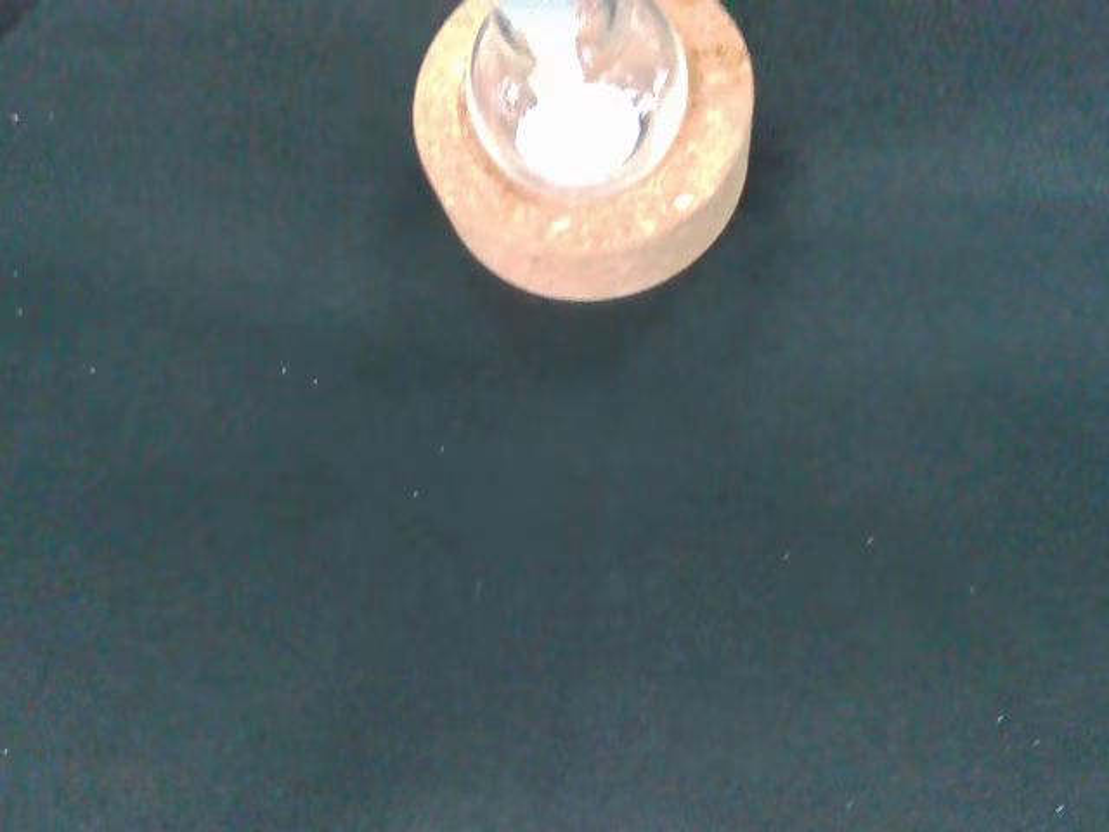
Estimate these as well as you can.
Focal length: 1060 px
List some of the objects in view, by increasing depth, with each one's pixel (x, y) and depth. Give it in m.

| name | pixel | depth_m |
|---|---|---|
| clear glass flask | [570, 99] | 0.227 |
| round cork stand | [635, 240] | 0.235 |

